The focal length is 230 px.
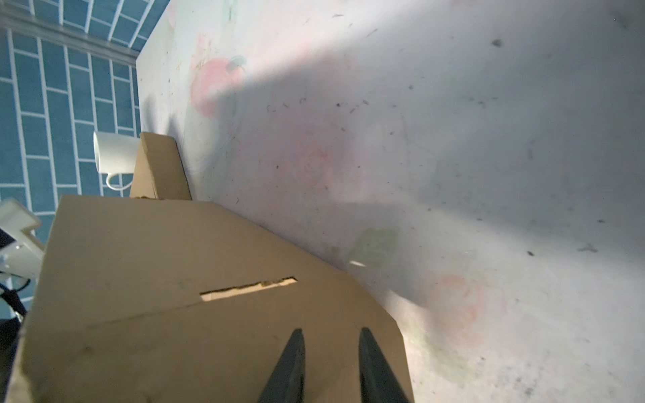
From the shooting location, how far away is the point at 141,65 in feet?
1.912

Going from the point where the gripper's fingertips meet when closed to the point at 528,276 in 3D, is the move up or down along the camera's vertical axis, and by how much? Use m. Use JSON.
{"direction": "up", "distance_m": 0.018}

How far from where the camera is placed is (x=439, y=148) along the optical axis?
145 millimetres

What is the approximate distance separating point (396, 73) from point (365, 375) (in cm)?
16.8

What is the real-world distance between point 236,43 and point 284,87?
0.119 meters

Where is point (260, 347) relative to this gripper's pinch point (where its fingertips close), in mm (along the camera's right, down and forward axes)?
(-29, 6, 7)

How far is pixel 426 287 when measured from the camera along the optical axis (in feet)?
0.510

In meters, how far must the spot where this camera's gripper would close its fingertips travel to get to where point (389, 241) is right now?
0.095

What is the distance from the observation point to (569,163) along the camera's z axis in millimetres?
109

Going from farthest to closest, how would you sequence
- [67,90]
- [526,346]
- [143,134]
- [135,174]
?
1. [67,90]
2. [135,174]
3. [143,134]
4. [526,346]

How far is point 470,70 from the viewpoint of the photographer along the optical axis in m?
0.131

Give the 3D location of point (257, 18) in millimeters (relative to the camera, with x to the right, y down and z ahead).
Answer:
(-80, -204, 258)

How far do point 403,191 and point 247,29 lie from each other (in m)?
0.266

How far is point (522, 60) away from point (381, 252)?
133 mm

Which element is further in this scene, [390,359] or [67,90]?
[67,90]

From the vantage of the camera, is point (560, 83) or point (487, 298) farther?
point (487, 298)

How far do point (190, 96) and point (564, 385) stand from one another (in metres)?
0.529

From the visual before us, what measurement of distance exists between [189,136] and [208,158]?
0.088 metres

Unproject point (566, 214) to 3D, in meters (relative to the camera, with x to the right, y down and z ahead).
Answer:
(0.116, 0.001, 0.110)

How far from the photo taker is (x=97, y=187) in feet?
2.035

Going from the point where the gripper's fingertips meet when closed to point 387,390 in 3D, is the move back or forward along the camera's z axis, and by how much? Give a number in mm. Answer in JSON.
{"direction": "back", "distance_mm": 30}

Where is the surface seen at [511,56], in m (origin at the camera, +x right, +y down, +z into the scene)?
(0.096, -0.076, 0.120)

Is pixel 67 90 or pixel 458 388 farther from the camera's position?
pixel 67 90

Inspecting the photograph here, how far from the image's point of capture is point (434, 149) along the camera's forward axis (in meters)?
0.147

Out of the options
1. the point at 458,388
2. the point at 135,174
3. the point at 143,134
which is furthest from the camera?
the point at 135,174

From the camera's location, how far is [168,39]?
1.469 ft

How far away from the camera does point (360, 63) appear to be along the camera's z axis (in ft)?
0.581
